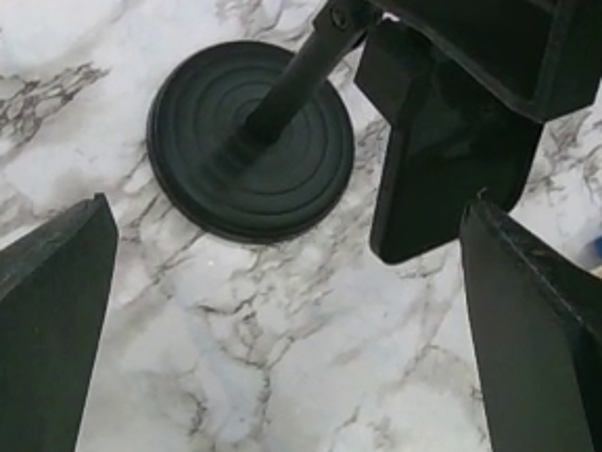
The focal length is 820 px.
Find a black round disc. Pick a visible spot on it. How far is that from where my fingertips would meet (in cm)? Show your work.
Where the fingertips would meet: pixel (286, 222), depth ≈ 14.9 cm
Black round disc: pixel (247, 191), depth ≈ 42.2 cm
Ahead = object depth − fingertip depth = 42.2 − 14.9 = 27.3 cm
Right of the fingertips ≈ -3.1 cm
Down from the fingertips ≈ 1.9 cm
Straight-line distance = √(ahead² + right² + down²) = √(27.3² + (-3.1)² + 1.9²) = 27.5 cm
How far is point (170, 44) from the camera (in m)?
0.452
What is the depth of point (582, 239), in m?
0.495
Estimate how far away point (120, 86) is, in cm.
43.2
